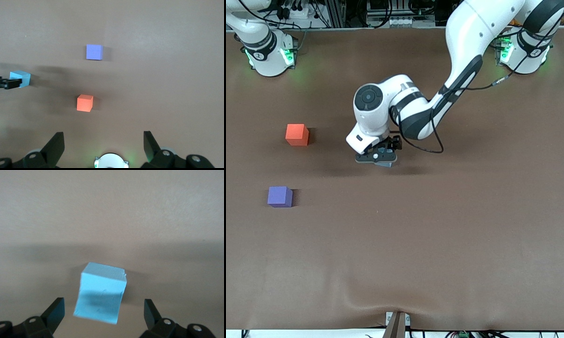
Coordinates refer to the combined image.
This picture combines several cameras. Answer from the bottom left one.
**What is the depth value of the blue block at 102,297? Use a full sentence.**
The z-distance from the camera to the blue block at 102,297 is 0.173 meters.

**How long is the blue block at 102,297, as best you can tell? Use a full sentence.**
The estimate for the length of the blue block at 102,297 is 0.080 meters.

**Would the blue block at 102,297 go between two walls 0.039 meters apart? Reply YES or NO.**
NO

